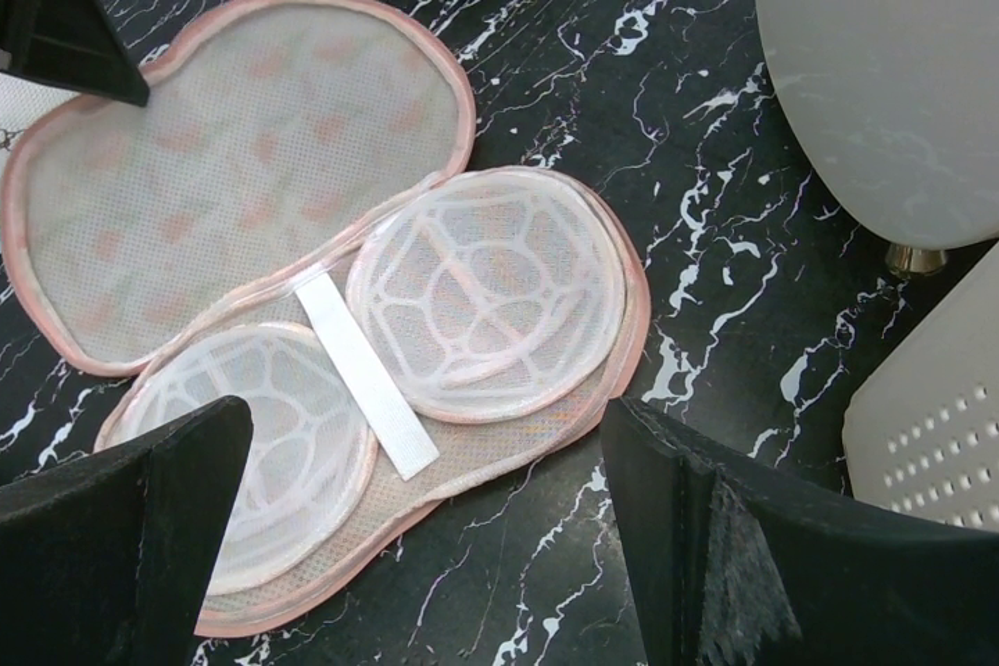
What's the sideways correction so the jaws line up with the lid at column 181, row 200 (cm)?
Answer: 16.8 cm left, approximately.
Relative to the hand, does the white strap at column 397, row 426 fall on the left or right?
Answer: Left.
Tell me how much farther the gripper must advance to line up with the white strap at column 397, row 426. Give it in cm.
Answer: Estimated 8.0 cm.
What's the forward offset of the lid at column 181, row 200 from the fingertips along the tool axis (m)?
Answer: It's 0.241 m.
